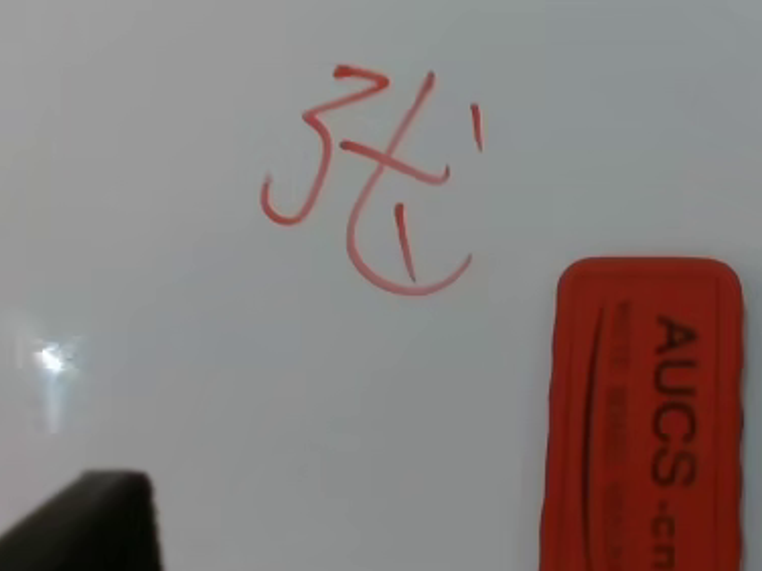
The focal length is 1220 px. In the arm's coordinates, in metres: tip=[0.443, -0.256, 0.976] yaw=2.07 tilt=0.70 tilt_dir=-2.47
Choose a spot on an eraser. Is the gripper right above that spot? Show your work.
Eraser: at (641, 535)
Going straight down, the gripper lands at: (681, 562)
Offset right in the image ≈ -0.011 m
Offset up in the image ≈ 0.007 m
Image right, in the arm's axes = (cos(yaw), sin(yaw)) = (cos(2.07), sin(2.07)) = (-0.479, 0.878)
Image up, in the arm's axes = (-sin(yaw), cos(yaw)) = (-0.878, -0.479)
Move = offset right * image right + offset up * image up = -0.011 * (-0.479, 0.878) + 0.007 * (-0.878, -0.479) = (-0.001, -0.013) m
Goal = tip + move = (0.443, -0.256) + (-0.001, -0.013) = (0.442, -0.269) m
Distance to move = sqrt((-0.001)^2 + (-0.013)^2) = 0.013 m
Lined up (within 0.02 m)? 0.013 < 0.02, so yes
